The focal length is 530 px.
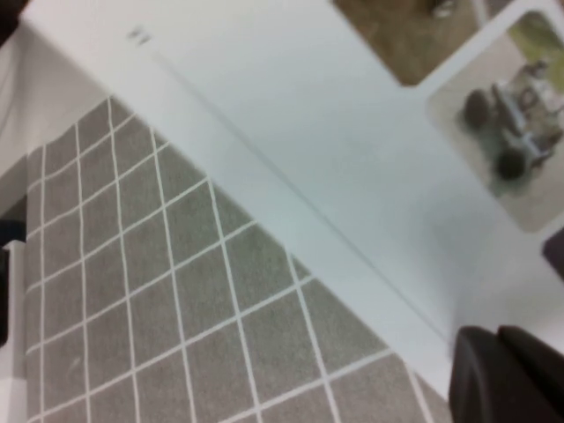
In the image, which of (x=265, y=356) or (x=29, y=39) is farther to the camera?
(x=29, y=39)

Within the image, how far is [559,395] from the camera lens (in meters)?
0.089

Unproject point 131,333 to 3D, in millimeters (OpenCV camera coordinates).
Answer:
(-91, 67, 327)

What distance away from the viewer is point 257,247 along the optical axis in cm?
29.3

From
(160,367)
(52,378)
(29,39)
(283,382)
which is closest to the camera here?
(283,382)

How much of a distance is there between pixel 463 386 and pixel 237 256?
0.199 m

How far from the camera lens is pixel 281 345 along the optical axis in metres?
0.262

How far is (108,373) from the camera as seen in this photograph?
32.8 cm

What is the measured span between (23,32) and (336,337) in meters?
0.519

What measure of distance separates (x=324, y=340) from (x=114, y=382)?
147mm

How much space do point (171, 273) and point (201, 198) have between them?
0.162ft

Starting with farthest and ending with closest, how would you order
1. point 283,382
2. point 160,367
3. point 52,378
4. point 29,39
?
point 29,39
point 52,378
point 160,367
point 283,382

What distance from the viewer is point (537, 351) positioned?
0.335 ft

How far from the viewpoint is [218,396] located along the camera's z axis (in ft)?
0.900

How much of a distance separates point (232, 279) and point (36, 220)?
222 millimetres

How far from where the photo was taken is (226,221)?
31.3cm

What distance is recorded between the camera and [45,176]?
1.478ft

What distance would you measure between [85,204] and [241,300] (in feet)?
0.595

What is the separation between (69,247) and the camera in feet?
1.301

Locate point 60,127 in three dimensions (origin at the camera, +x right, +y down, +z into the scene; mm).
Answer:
(-190, -83, 465)

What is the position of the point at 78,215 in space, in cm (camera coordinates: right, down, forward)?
(-15.1, -0.6, 40.3)

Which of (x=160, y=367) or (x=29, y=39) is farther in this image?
(x=29, y=39)

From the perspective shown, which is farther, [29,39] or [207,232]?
[29,39]
